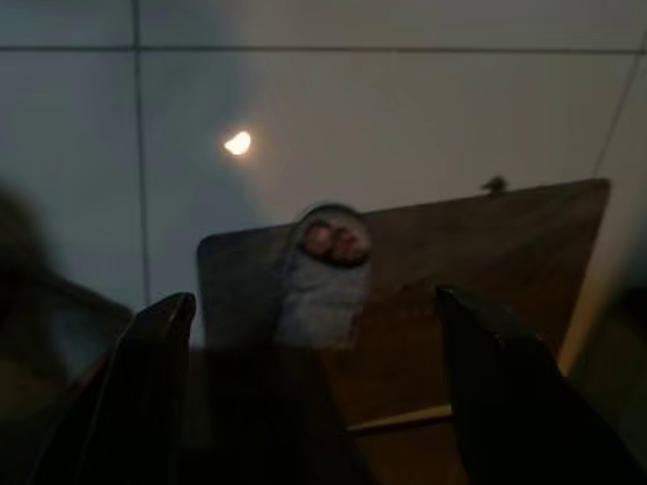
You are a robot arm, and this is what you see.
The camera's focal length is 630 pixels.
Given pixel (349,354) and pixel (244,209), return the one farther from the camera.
pixel (349,354)
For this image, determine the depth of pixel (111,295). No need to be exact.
approx. 705 millimetres
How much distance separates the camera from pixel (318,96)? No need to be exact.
approx. 654 millimetres
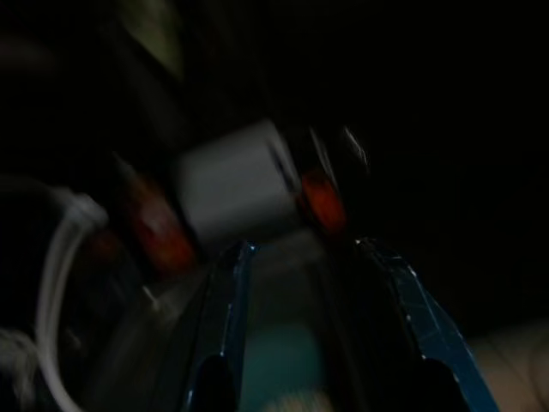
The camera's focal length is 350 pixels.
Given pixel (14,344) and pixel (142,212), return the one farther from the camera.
pixel (142,212)
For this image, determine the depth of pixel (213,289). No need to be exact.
approx. 84 millimetres
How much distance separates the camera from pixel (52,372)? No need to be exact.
approx. 377 millimetres
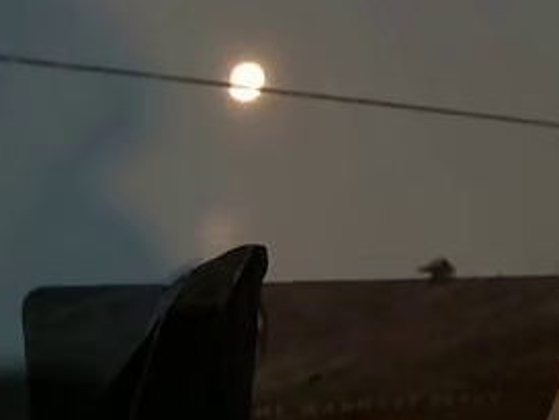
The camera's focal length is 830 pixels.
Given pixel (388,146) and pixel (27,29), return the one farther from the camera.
pixel (388,146)
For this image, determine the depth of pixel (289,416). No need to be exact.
approx. 885 millimetres
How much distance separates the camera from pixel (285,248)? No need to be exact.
approx. 755 millimetres
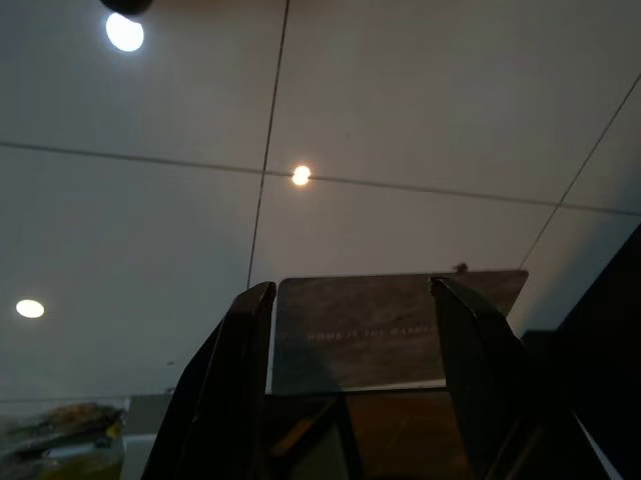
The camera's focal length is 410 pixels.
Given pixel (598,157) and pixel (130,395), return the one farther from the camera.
pixel (130,395)
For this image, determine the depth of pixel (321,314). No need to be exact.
approx. 836 millimetres
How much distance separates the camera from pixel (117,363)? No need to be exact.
approx. 821 millimetres
